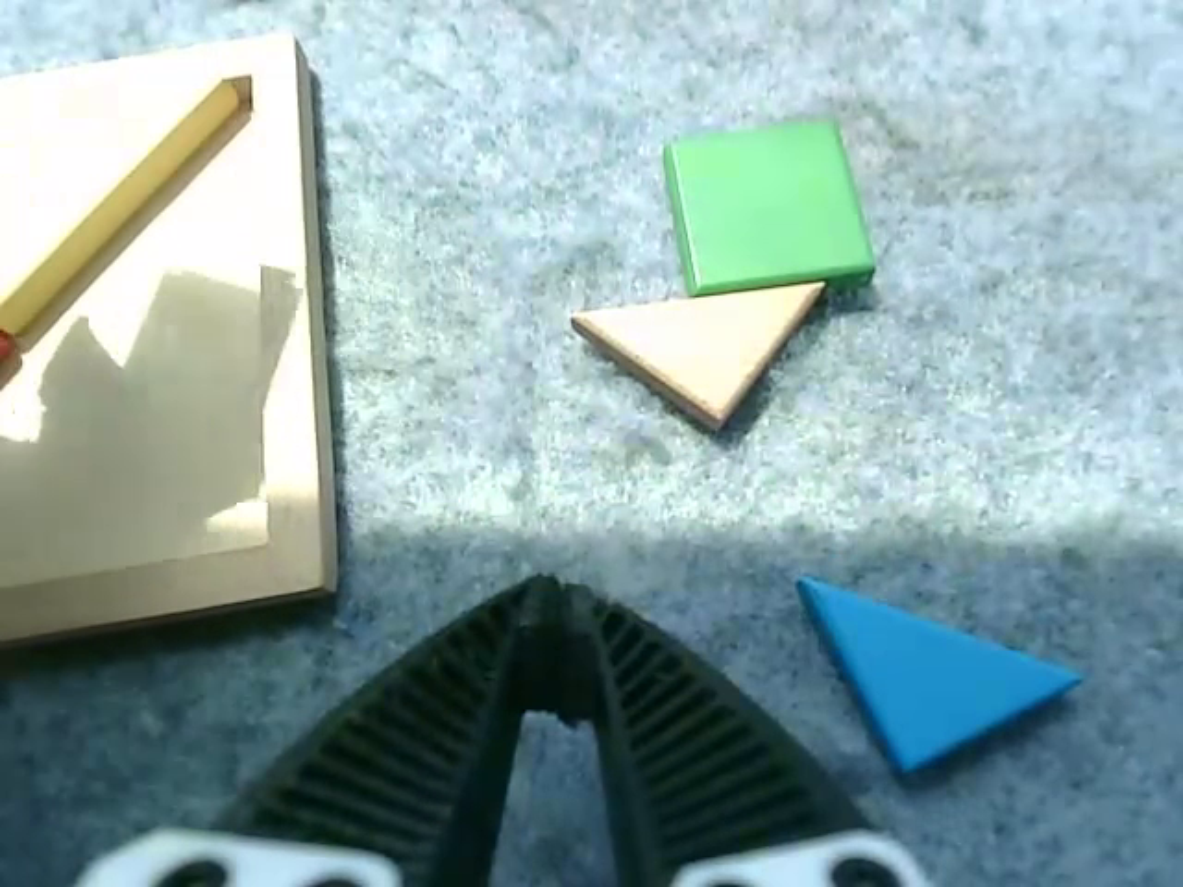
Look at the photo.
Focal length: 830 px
I'm about to grab the green square. How wide is it (millimetres)?

36

What's the z-distance of the green square from the camera (millimetres)?

163

